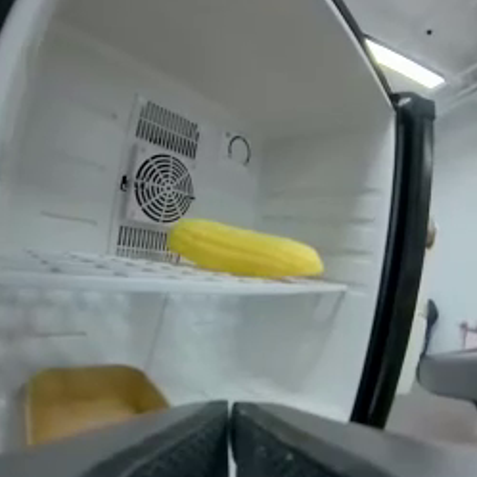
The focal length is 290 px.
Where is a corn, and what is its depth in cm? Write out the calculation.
Position in the image: (244, 251)
Opposite edges: (168, 237), (322, 268)
Size in the image = sqrt((322 - 168)^2 + (268 - 237)^2) = 157 px
True size: about 15.7 cm
Distance = focal length * true size / size in the image = 290 * 15.7 / 157 = 29.0 cm
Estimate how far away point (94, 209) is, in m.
0.28
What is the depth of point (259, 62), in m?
0.27
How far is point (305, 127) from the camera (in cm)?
39.5
